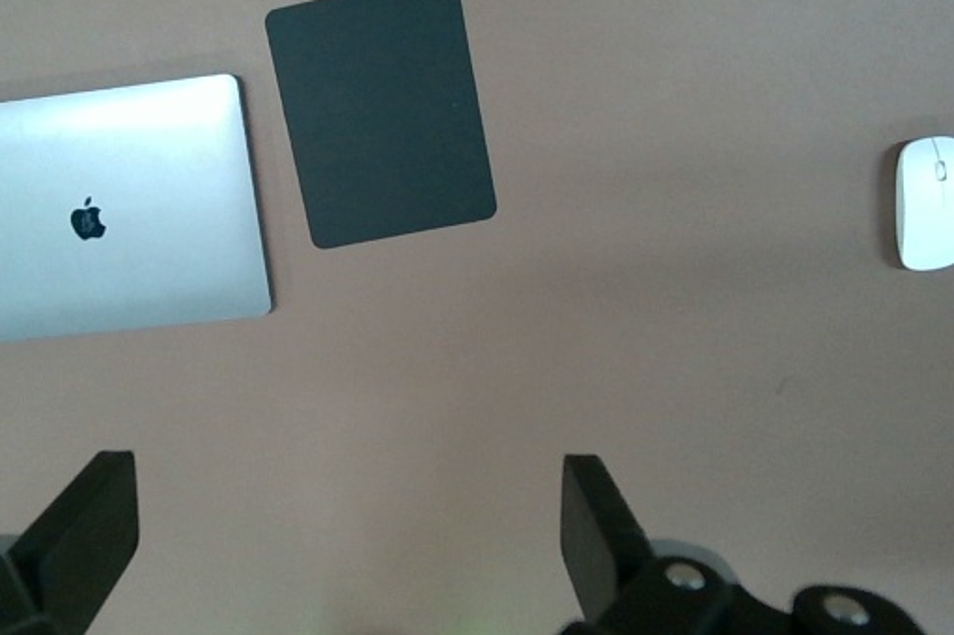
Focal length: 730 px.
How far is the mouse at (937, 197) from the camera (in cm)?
61.9
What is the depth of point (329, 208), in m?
0.631
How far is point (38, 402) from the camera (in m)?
0.672
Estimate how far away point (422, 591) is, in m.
0.692
